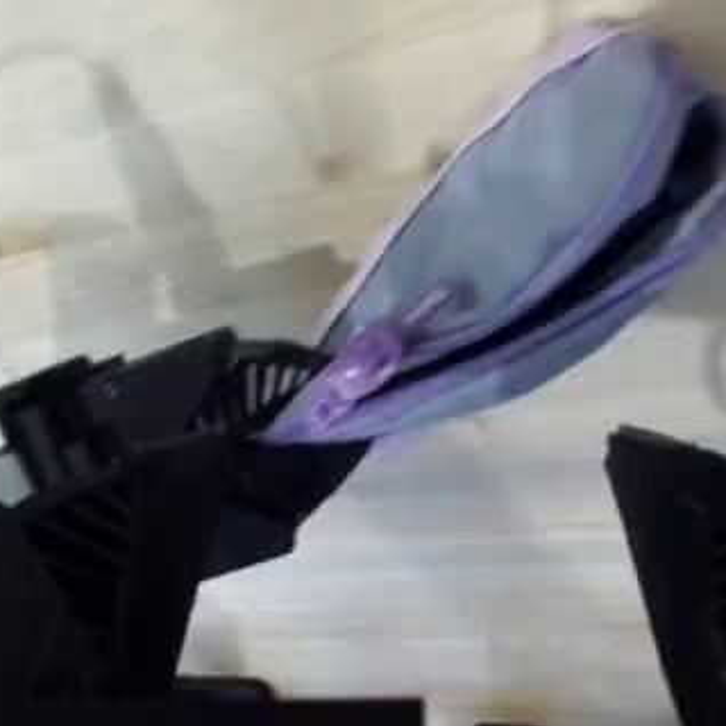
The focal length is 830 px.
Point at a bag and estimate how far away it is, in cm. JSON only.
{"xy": [559, 205], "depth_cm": 24.9}
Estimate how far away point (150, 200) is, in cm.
39.2
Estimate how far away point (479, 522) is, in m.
0.418
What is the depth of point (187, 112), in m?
0.366
